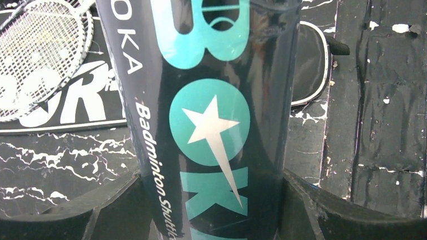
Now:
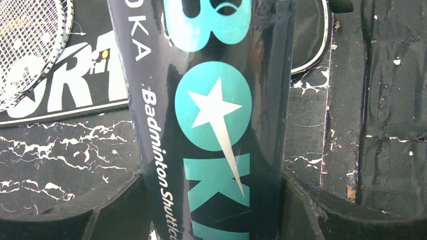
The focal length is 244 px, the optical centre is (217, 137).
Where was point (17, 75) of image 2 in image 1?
[32, 87]
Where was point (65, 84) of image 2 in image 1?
[80, 98]
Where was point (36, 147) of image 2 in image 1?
[44, 156]
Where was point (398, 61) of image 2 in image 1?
[387, 101]
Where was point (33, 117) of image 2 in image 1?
[44, 127]
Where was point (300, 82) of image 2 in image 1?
[301, 113]
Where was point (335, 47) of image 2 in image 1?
[333, 83]
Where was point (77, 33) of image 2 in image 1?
[95, 52]
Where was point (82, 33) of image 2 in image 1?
[100, 53]
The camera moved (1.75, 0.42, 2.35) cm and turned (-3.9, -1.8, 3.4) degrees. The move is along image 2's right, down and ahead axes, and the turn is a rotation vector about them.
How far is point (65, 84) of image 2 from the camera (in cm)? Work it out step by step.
Match in image 1: (80, 98)
Lens distortion: small
With the camera's turn undone = (80, 98) rotated by (3.9, 1.8, -3.4) degrees = (86, 90)
Disparity in x = 86 − 65 = 21 px
Pixels from centre = 86 − 217 = -131 px
Depth = (focal length × move right − pixels from centre × move ahead) ÷ disparity = (244 × 1.75 − (-131) × 2.35) ÷ 21 = (427 − (-307.85)) ÷ 21 = 734.85 ÷ 21 = 35.0 cm
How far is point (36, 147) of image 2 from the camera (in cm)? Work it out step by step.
Match in image 1: (44, 156)
Lens distortion: small
With the camera's turn undone = (44, 156) rotated by (3.9, 1.8, -3.4) degrees = (57, 149)
Disparity in x = 57 − 36 = 21 px
Pixels from centre = 57 − 217 = -160 px
Depth = (focal length × move right − pixels from centre × move ahead) ÷ disparity = (244 × 1.75 − (-160) × 2.35) ÷ 21 = (427 − (-376)) ÷ 21 = 803 ÷ 21 = 38.2 cm
